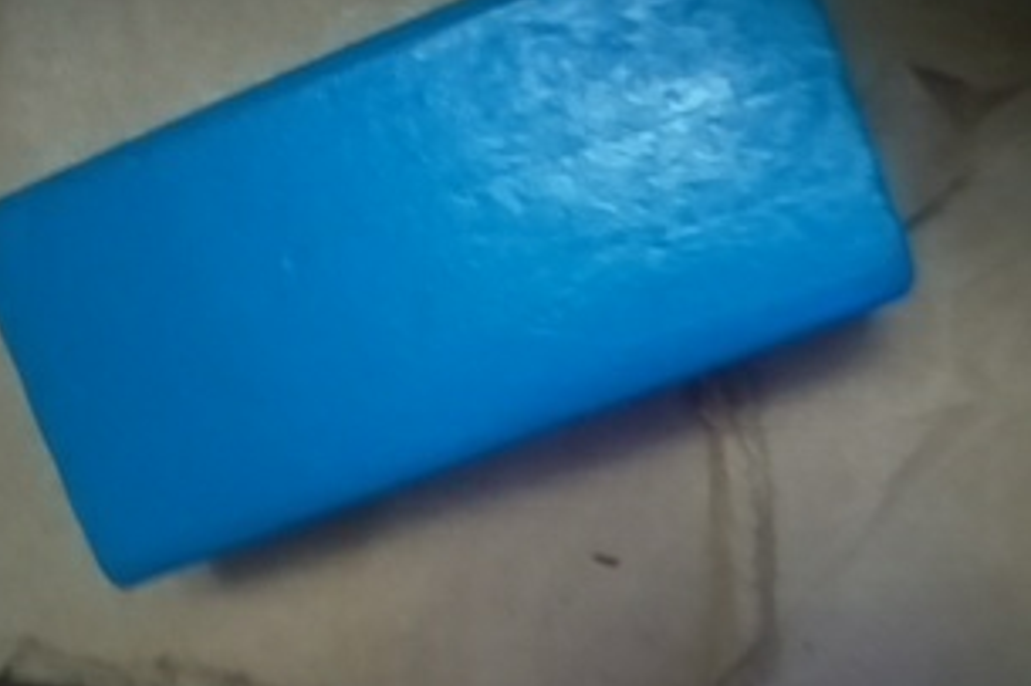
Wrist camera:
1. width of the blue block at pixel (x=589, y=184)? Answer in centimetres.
~2.8 cm
